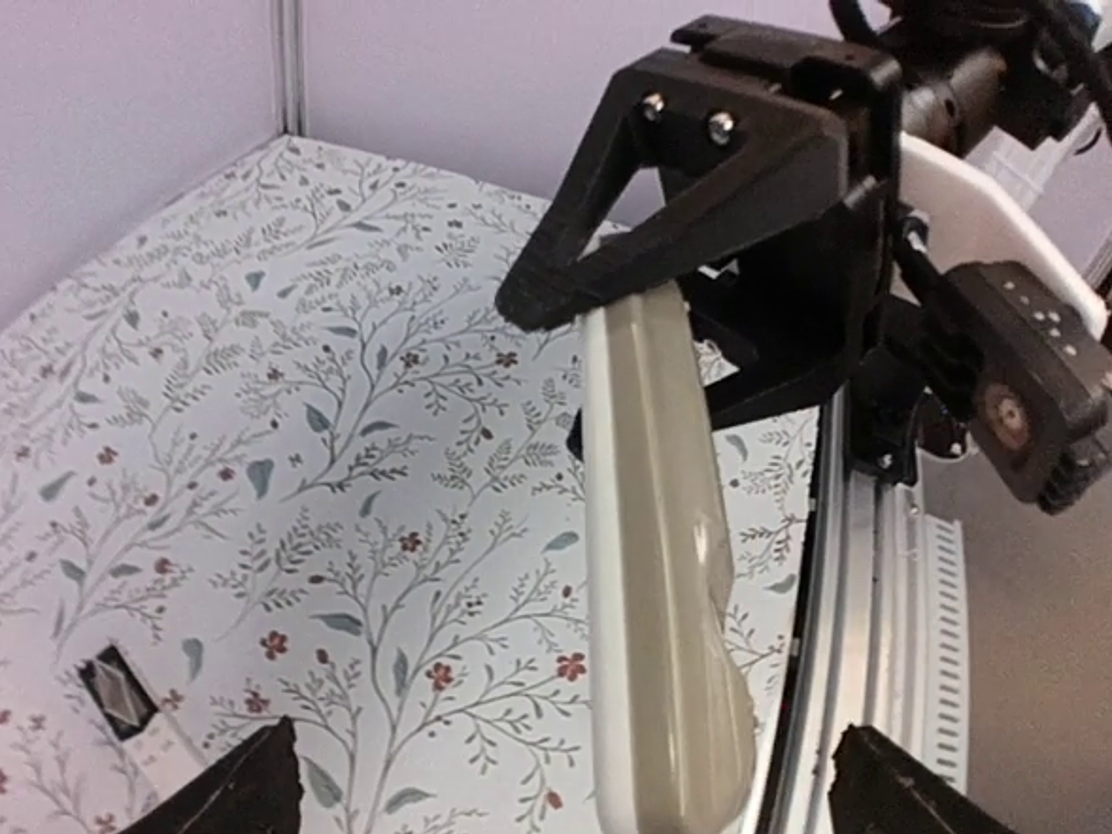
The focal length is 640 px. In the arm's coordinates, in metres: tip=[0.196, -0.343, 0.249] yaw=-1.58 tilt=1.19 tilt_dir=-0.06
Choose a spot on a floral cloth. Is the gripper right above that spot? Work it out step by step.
Floral cloth: at (265, 451)
Spot straight below the gripper: (566, 769)
Error right in the image ≈ -0.179 m
Error up in the image ≈ 0.245 m
Image right, in the arm's axes = (cos(yaw), sin(yaw)) = (cos(-1.58), sin(-1.58)) = (-0.009, -1.000)
Image up, in the arm's axes = (-sin(yaw), cos(yaw)) = (1.000, -0.009)
Move = error right × image right + error up × image up = -0.179 × (-0.009, -1.000) + 0.245 × (1.000, -0.009) = (0.247, 0.177) m
New position = tip + move = (0.196, -0.343) + (0.247, 0.177) = (0.443, -0.166) m
Length of the move = √(0.247² + 0.177²) = 0.304 m
Lined up (within 0.02 m)? 0.304 ≥ 0.02, so no
